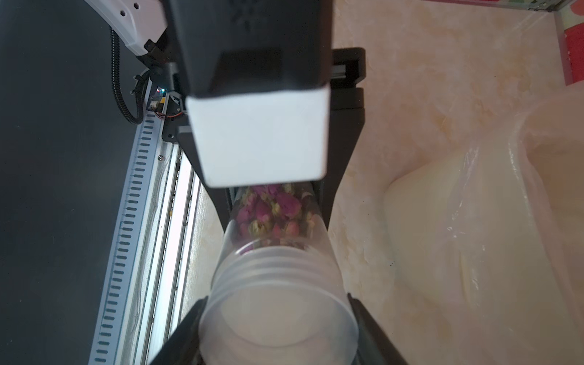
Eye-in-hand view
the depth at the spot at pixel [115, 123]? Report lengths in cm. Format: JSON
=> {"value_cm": 43.4}
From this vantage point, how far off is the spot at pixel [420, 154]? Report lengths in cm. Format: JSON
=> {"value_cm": 47.3}
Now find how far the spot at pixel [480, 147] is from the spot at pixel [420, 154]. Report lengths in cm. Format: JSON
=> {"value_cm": 26.8}
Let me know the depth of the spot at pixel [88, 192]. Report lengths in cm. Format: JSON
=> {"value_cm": 40.8}
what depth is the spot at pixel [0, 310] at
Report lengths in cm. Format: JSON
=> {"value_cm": 36.7}
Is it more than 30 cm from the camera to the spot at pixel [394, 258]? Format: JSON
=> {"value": true}
